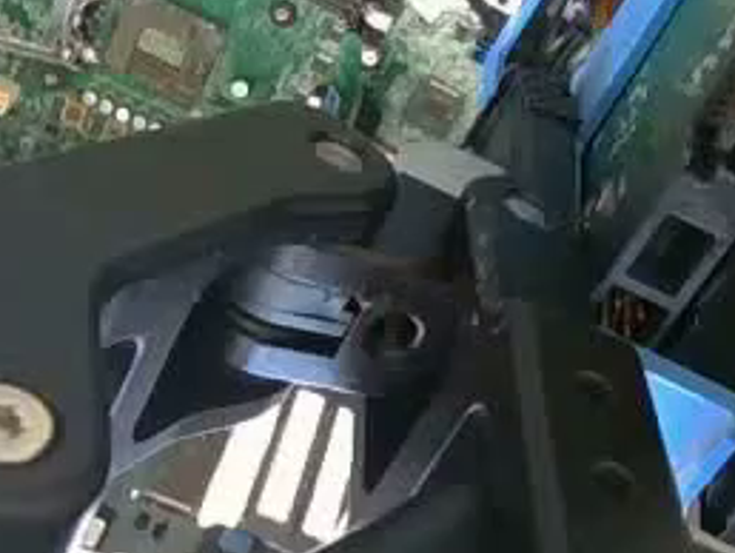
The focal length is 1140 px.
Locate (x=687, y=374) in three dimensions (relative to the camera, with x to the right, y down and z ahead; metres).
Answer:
(0.034, 0.011, 0.118)

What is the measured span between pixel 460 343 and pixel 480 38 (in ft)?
1.18

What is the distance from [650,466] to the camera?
82mm

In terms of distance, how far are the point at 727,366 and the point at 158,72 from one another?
396mm

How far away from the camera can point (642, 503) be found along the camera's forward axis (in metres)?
0.08

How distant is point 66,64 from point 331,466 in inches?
8.19

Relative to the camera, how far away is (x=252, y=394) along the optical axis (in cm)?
10.9

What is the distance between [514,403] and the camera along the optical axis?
84 millimetres

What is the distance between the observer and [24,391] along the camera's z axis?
73mm

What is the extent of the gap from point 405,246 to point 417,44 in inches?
14.07

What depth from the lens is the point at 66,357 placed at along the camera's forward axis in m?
0.08

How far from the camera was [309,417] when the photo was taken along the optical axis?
0.55 meters

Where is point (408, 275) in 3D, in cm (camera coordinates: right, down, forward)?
(0.4, 0.0, 10.8)

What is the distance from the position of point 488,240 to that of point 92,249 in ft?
0.13

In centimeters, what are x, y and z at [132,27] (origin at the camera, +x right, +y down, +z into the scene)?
(-9.3, -10.1, 47.8)

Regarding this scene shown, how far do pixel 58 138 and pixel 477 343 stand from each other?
1.459 ft

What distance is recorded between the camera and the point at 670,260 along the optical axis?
4.78 inches

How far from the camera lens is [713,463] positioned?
120mm
